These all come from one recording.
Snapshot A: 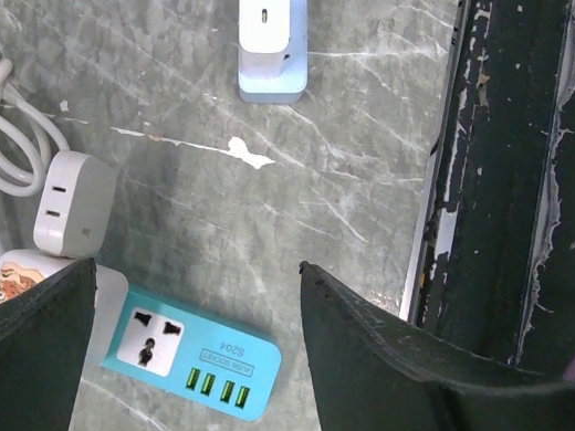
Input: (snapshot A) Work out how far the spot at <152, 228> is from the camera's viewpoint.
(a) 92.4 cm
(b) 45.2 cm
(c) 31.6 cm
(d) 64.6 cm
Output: c
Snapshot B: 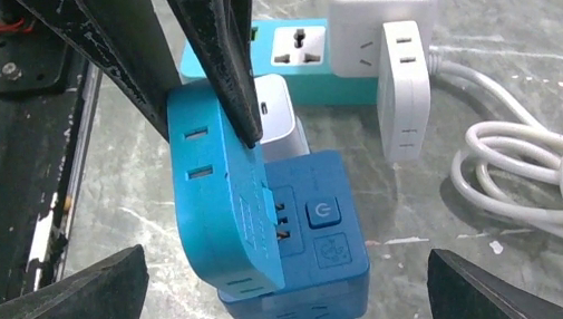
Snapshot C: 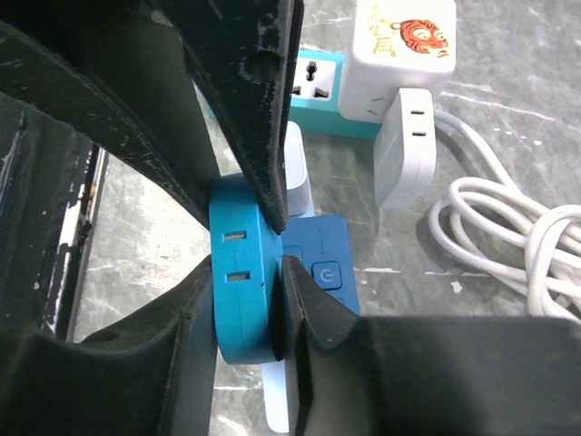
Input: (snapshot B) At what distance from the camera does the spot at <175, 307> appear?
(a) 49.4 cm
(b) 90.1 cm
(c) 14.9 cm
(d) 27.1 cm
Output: d
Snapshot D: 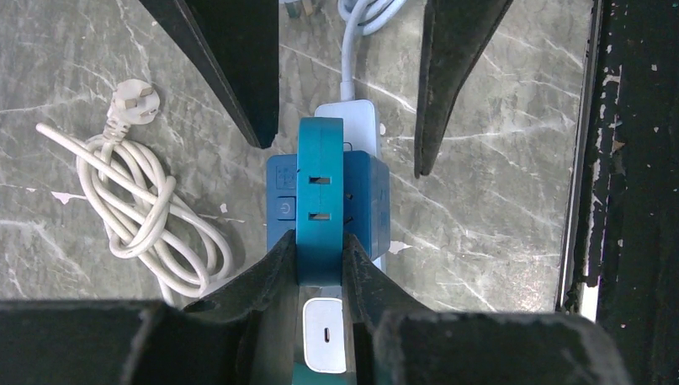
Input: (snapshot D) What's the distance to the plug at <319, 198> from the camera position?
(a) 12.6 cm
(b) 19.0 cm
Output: a
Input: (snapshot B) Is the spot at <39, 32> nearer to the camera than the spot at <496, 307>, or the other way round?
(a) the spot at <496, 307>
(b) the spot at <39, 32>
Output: a
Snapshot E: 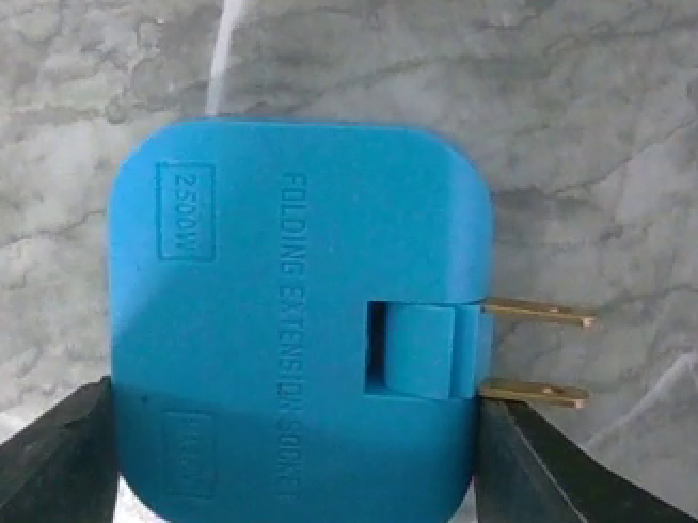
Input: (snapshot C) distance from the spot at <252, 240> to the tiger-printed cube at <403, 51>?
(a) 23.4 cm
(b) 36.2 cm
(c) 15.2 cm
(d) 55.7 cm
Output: c
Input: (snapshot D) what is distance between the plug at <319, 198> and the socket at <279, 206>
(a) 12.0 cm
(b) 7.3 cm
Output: b
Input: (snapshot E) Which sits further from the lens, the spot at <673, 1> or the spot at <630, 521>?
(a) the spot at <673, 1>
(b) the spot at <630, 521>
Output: a
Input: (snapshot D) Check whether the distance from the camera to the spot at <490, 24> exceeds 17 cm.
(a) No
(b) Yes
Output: a
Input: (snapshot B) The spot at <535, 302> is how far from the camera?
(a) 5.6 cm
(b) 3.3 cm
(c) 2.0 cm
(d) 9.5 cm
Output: d
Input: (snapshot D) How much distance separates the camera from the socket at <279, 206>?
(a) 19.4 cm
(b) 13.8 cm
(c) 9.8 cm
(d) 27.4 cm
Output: a
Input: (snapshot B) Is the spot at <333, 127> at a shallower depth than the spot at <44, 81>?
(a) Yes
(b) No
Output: a
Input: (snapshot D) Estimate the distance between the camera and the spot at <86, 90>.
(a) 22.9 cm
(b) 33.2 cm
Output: b
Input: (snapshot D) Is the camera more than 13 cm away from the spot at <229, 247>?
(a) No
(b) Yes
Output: b
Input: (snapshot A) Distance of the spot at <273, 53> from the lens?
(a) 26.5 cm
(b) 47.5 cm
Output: a
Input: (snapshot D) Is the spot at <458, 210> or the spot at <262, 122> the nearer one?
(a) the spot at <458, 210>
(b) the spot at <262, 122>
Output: b
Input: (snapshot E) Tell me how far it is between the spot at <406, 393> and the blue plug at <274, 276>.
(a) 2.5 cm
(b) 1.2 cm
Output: a
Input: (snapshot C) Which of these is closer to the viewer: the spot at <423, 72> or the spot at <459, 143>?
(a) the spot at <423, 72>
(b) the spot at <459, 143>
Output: a
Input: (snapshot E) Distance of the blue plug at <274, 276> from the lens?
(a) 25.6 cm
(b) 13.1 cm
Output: b
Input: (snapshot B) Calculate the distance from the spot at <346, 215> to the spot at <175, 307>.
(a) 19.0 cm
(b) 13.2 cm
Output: b
